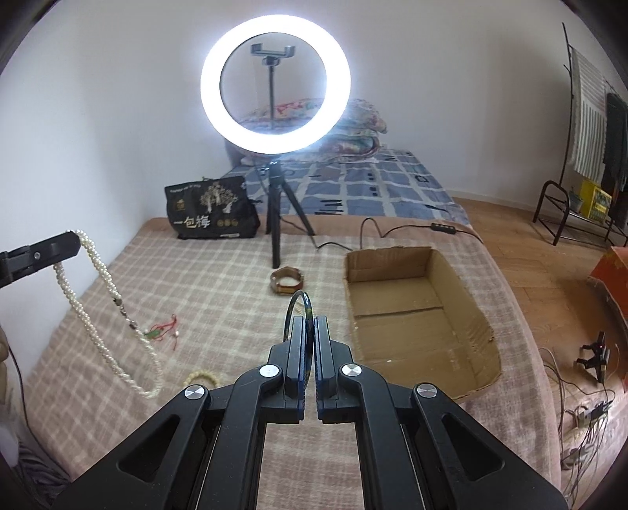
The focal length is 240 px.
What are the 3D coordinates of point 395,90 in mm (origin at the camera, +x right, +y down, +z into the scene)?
(551, -1093, 1192)

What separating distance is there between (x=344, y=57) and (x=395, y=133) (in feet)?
4.419

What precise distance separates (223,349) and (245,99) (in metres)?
1.437

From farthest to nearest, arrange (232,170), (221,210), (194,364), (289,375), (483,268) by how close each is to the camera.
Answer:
(232,170) → (221,210) → (483,268) → (194,364) → (289,375)

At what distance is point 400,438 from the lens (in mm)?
46

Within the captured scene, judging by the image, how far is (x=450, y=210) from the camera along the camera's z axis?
0.669 metres

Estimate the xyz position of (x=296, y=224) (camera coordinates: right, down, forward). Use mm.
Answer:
(-30, -90, 598)

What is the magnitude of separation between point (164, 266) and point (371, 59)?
5.221ft

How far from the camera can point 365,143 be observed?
1.041m

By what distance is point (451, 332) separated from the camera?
30.8cm

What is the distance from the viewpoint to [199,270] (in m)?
0.475

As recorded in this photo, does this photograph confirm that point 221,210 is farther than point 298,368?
Yes

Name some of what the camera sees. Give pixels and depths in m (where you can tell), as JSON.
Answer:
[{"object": "cable", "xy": [443, 228]}, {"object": "box", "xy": [424, 337], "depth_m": 0.310}, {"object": "tripod", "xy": [274, 219], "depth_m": 0.462}, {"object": "brown bracelet", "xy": [287, 281]}, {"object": "thin dark bangle", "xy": [297, 310]}, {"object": "black bag", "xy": [212, 212], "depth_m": 0.539}]

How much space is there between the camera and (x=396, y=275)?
40.9 centimetres

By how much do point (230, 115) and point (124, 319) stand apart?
1.431ft

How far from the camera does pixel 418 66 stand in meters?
1.042

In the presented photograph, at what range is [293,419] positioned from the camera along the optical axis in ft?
0.220

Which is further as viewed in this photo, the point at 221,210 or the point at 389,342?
the point at 221,210
